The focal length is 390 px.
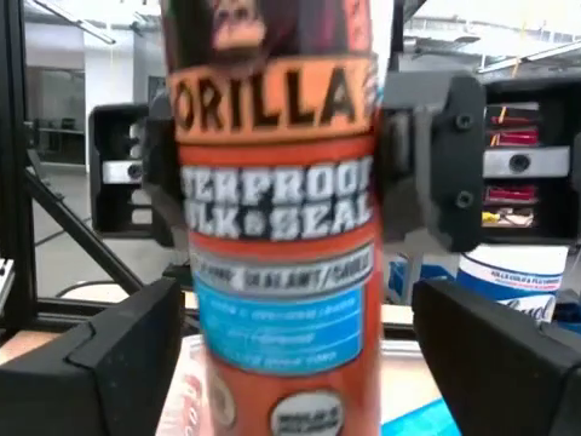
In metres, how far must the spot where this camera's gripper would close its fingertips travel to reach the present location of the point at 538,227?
0.086

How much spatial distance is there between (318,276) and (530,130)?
0.104 metres

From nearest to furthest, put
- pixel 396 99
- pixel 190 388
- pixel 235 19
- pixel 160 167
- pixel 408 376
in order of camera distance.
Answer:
1. pixel 235 19
2. pixel 160 167
3. pixel 396 99
4. pixel 190 388
5. pixel 408 376

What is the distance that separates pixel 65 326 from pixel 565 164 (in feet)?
1.962

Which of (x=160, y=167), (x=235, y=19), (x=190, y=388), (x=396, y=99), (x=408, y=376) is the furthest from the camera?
(x=408, y=376)

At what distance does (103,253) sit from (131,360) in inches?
20.00

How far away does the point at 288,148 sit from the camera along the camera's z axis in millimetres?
81

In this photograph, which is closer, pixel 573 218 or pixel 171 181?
pixel 171 181

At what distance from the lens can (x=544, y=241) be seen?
134 mm

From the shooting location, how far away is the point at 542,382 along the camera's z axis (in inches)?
2.55

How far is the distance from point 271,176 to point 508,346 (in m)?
0.054

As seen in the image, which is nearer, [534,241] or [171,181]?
[171,181]

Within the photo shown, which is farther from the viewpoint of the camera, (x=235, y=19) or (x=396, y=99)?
(x=396, y=99)

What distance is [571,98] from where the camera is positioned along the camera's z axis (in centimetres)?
12.9

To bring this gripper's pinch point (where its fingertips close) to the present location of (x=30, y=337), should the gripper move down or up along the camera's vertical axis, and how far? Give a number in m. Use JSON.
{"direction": "down", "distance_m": 0.146}

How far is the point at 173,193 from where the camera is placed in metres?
0.099

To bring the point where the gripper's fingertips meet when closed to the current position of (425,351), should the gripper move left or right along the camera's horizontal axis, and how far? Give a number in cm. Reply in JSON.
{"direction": "right", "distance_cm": 3.1}

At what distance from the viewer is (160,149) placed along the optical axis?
0.311 ft

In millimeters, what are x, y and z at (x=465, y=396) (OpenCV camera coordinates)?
(36, 37, 84)

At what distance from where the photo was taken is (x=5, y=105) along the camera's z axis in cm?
46.9

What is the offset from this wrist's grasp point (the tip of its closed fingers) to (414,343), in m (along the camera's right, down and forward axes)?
(0.182, 0.168, 0.490)

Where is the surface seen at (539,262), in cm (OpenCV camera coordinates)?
(26.3, 4.7, 43.4)

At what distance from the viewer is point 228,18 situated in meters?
0.074

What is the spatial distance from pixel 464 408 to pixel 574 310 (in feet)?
9.889

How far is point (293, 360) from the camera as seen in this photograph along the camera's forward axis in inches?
3.58

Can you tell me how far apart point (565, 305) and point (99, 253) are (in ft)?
9.435

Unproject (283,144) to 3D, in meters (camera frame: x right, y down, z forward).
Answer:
(-0.002, -0.015, 0.081)
